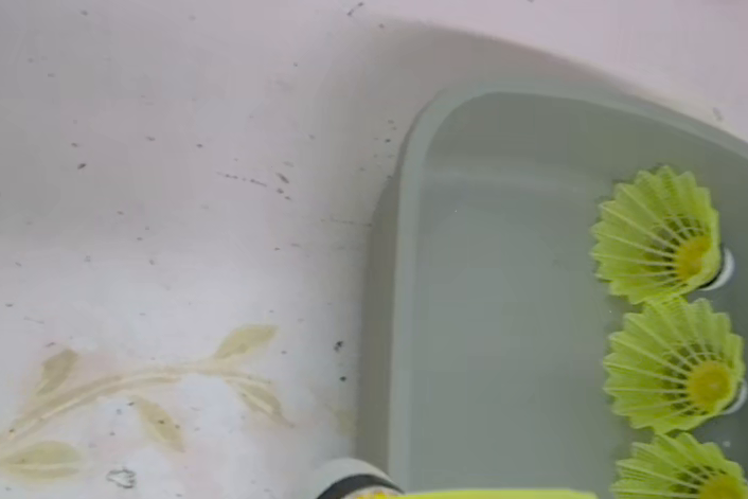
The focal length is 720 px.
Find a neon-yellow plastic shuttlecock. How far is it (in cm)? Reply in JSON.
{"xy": [674, 351], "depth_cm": 36.0}
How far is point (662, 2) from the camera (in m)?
0.444
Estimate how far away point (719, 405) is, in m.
0.343
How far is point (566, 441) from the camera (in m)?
0.351
